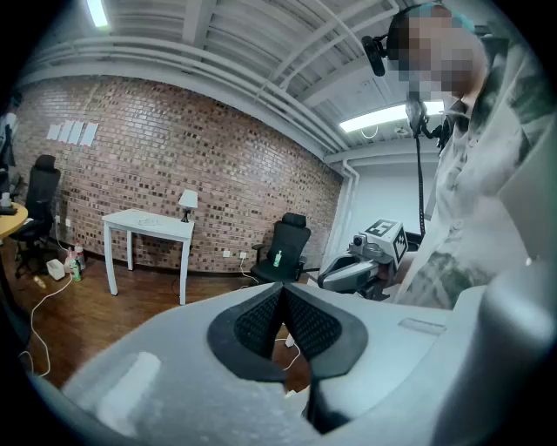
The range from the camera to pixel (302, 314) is 0.08 m.
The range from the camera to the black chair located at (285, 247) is 1.69 m.
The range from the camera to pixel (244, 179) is 1.68 m.
